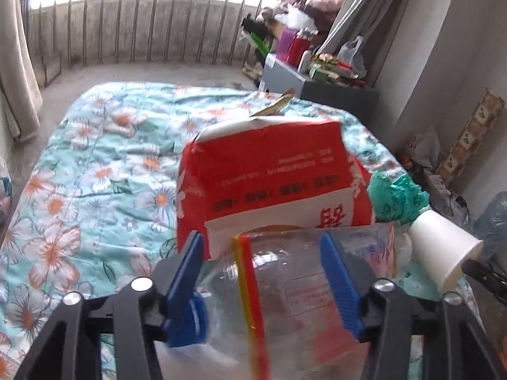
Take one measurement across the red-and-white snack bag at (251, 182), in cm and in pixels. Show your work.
Actual size ≈ 13.3 cm
Endpoints: (176, 199), (356, 160)
Size in pixels = √((356 − 176)² + (199 − 160)²) = 184 px
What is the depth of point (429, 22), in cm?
92.3
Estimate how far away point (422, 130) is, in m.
1.39
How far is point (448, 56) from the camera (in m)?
1.02
